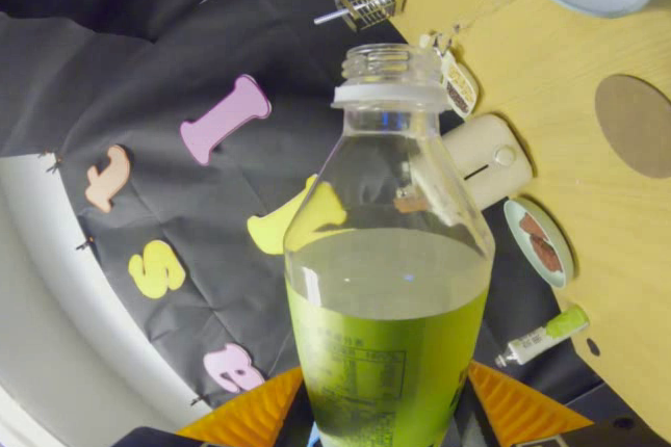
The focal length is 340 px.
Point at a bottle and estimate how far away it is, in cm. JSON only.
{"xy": [386, 282], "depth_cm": 7.1}
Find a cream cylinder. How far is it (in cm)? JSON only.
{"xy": [490, 157], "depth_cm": 41.4}
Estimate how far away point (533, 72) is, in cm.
30.5
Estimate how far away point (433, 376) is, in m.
0.079
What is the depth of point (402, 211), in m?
0.074
